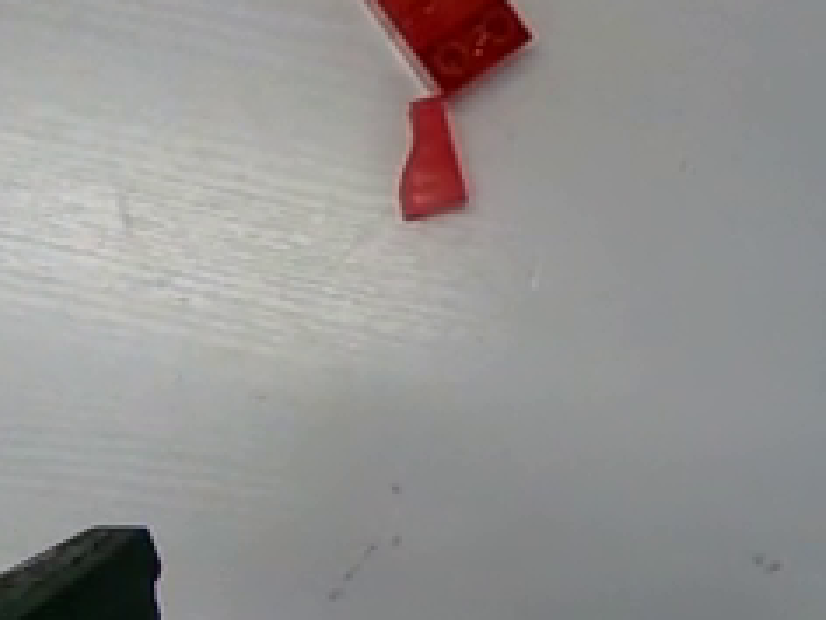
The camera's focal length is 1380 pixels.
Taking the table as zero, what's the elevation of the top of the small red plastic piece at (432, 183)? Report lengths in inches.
around 0.6 in

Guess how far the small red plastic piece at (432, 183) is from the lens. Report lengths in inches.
around 15.7 in

